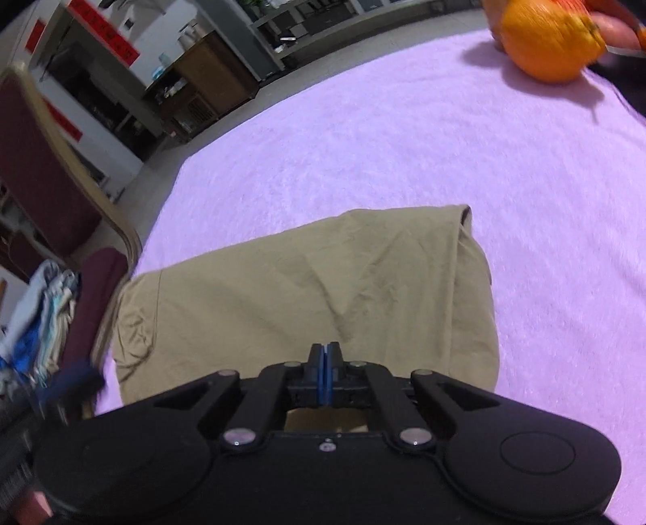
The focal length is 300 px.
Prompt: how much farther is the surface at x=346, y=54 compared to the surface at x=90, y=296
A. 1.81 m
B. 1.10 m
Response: B

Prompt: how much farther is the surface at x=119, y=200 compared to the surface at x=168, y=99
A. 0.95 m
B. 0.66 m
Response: A

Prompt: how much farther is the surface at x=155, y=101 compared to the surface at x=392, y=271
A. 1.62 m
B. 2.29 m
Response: A

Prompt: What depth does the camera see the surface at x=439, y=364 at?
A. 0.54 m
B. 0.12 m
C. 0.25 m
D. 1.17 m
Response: B

